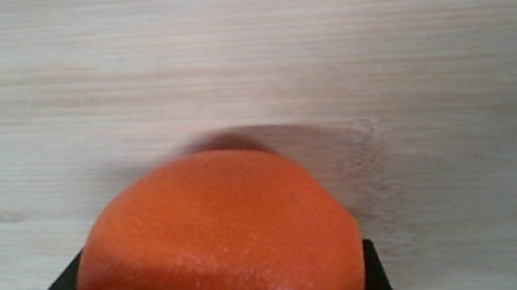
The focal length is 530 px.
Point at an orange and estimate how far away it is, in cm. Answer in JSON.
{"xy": [222, 285], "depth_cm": 10.6}
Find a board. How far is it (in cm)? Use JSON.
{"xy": [437, 8], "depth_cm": 13.0}
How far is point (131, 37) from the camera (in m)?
0.146
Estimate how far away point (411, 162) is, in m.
0.149
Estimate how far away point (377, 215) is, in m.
0.159
